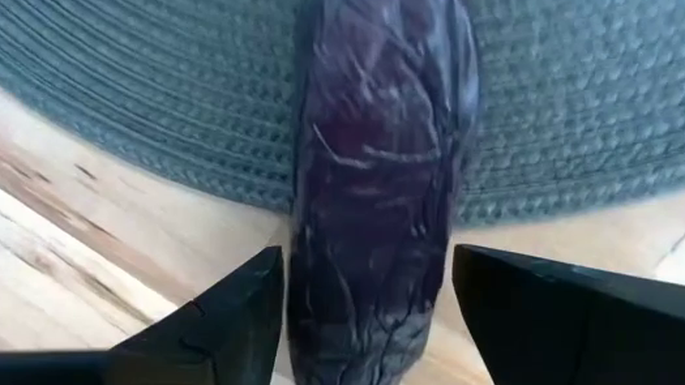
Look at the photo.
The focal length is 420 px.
what depth is the dark purple eggplant at column 382, row 176 at

Approx. 8.6 cm.

please estimate depth for the surface at column 240, row 226

Approx. 12.2 cm.

From the camera's point of view, is the surface at column 350, row 86 more than 4 cm away? Write 1 for yes and 0 for no.

1

Given 7 cm, is the surface at column 54, row 210 nearer the camera than that? Write 1 for yes and 0 for no.

0

Answer this for the image: the surface at column 355, row 150 closer to the camera than the surface at column 39, row 345? Write 1 for yes and 0 for no.

1

In this picture, how far from the camera is the surface at column 136, row 163?

Approx. 12.1 cm.

Tell me how far into the scene the surface at column 33, row 174 sits, measured from the camera.

Approx. 12.6 cm.

